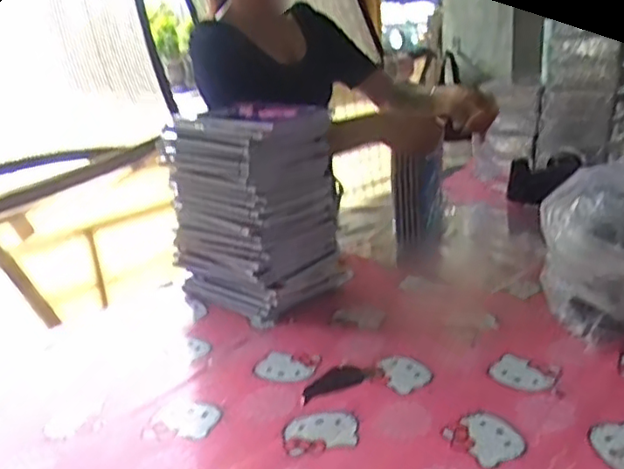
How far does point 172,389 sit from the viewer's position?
2.655 feet

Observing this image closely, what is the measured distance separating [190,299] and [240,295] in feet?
0.36

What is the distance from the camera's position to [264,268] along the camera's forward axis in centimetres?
95.4

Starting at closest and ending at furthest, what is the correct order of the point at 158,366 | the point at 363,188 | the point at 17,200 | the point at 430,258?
the point at 158,366, the point at 430,258, the point at 17,200, the point at 363,188

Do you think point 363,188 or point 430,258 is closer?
point 430,258

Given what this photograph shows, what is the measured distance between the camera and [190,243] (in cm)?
104.1

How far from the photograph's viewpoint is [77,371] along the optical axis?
0.86 metres

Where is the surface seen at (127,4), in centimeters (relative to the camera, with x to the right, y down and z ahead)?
(-48.6, -60.4, 172.2)

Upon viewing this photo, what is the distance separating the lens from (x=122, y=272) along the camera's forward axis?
5.526 ft

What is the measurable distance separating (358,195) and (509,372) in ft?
5.88

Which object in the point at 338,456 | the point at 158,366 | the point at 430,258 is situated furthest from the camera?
the point at 430,258

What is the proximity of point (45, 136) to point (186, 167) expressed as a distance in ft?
2.52

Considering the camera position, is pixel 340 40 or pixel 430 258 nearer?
pixel 430 258

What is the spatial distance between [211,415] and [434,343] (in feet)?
1.05

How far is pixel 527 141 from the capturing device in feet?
5.23

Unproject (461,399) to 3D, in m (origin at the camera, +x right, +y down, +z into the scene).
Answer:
(0.171, 0.189, 0.752)

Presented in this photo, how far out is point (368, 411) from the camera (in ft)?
2.41

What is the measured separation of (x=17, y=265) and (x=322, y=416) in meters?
1.07

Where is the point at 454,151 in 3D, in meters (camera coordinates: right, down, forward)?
(0.598, -0.346, 2.742)

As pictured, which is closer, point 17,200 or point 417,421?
point 417,421

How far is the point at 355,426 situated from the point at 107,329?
0.46m

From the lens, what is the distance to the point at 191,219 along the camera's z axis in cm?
102.7

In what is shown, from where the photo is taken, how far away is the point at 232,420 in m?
0.74
